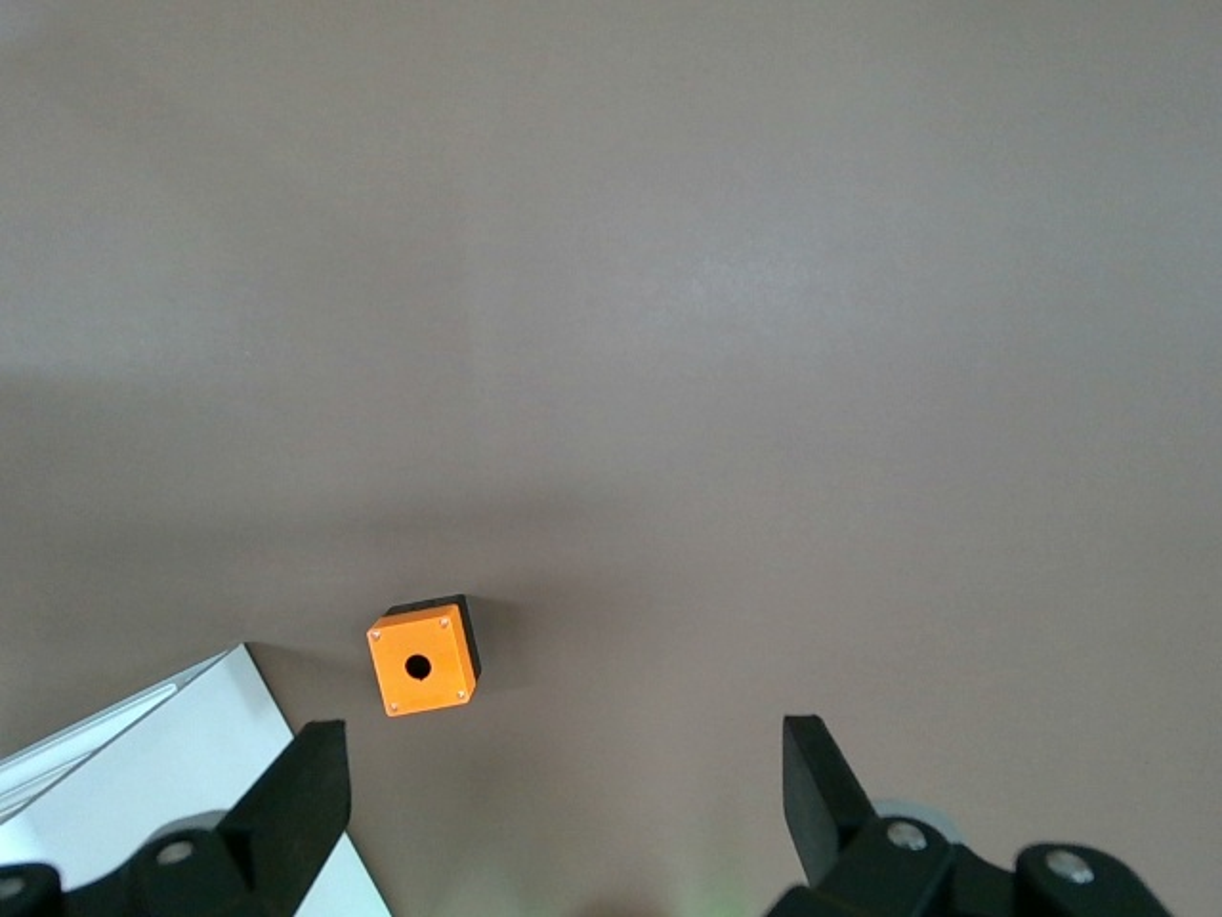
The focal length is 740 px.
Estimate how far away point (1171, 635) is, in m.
0.669
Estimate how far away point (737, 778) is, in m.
0.692
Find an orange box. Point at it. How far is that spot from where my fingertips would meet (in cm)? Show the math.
Where the fingertips would meet: at (566, 730), depth ≈ 16.4 cm
Orange box: at (422, 644), depth ≈ 61.4 cm
Ahead = object depth - fingertip depth = 61.4 - 16.4 = 45.0 cm
Right of the fingertips ≈ -14.9 cm
Down from the fingertips ≈ 9.3 cm
Distance = sqrt(ahead^2 + right^2 + down^2) = sqrt(45.0^2 + (-14.9)^2 + 9.3^2) = 48.3 cm
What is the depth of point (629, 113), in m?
0.618
